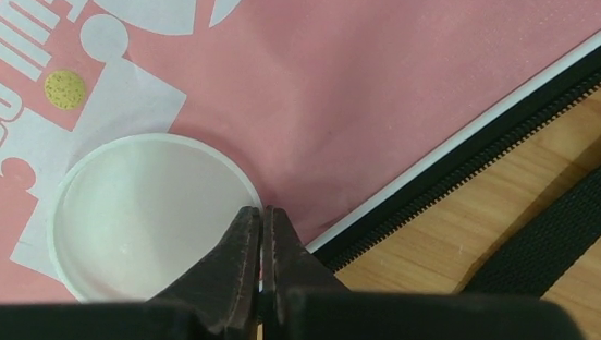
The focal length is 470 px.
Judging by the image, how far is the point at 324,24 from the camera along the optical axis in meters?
0.126

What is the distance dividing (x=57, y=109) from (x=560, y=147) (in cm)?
15.1

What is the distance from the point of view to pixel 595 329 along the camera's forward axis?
167 millimetres

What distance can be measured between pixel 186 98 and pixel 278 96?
2.6 centimetres

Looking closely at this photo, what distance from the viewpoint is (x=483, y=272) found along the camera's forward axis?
159mm

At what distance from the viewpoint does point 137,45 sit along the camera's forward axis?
12.6 centimetres

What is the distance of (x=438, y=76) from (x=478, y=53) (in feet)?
0.038

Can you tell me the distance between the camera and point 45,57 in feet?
0.412

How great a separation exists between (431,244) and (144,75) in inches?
4.18

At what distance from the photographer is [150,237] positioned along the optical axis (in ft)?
0.483

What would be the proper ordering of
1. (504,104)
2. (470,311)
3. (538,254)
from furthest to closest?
1. (538,254)
2. (504,104)
3. (470,311)

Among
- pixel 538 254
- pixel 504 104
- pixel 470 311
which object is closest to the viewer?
pixel 470 311

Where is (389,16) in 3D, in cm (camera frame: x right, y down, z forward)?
(2.3, -4.1, 12.6)

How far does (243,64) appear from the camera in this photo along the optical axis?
0.423 ft

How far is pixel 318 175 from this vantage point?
0.462 feet

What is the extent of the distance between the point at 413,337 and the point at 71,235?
140 mm

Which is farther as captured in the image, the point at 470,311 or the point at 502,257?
the point at 502,257

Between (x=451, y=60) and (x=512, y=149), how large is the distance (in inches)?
1.40

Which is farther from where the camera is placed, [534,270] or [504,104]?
[534,270]

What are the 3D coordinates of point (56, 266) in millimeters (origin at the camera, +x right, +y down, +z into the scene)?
(-80, 31, 146)

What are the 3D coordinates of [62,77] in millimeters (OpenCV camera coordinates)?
(-68, -26, 128)

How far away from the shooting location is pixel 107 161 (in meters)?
0.138
